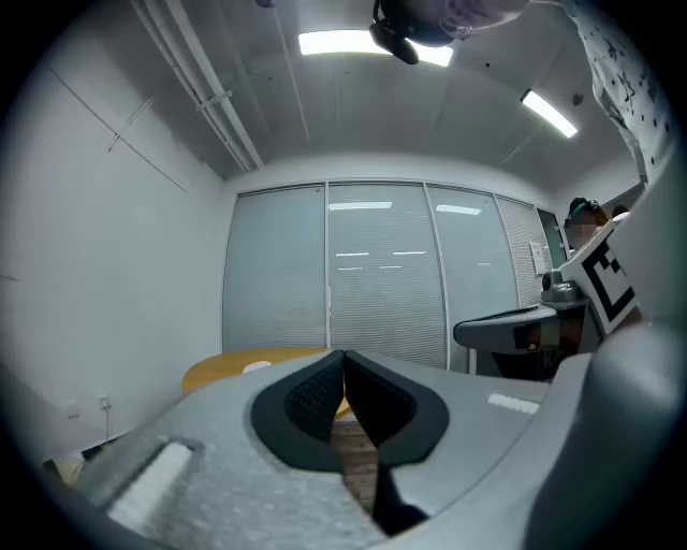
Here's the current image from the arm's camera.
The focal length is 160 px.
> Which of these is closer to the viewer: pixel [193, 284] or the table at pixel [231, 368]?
The table at pixel [231, 368]
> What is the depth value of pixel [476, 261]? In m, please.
1.455 m
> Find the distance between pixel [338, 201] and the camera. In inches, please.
65.1 in
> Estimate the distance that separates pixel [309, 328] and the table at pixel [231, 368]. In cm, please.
75.1 cm
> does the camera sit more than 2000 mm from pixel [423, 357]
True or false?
False
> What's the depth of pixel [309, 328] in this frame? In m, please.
1.382 m
